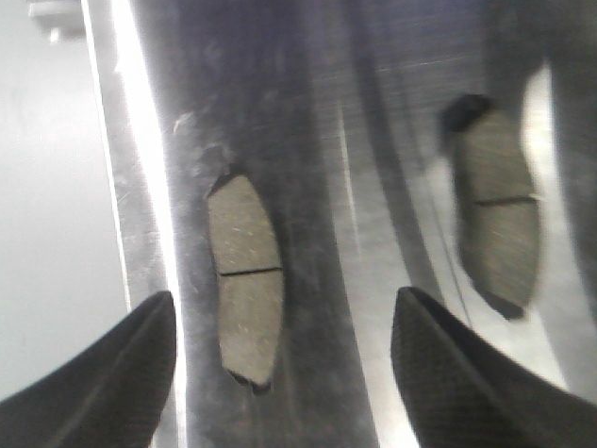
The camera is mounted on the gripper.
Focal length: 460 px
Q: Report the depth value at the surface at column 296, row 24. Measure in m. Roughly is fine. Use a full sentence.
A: In camera coordinates, the surface at column 296, row 24 has a depth of 0.25 m.
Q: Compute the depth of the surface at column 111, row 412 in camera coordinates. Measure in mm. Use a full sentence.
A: The surface at column 111, row 412 sits 77 mm from the camera.
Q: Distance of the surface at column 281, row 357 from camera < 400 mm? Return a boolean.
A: true
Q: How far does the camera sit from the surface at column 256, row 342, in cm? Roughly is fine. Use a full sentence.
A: The distance between the lens and the surface at column 256, row 342 is 23 cm.
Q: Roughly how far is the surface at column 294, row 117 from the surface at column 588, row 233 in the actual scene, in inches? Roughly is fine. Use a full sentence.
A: As the crow flies, the surface at column 294, row 117 to the surface at column 588, row 233 is 7 in.
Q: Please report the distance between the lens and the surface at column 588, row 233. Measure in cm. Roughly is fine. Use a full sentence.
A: From the viewpoint of this photo, the surface at column 588, row 233 is 25 cm away.
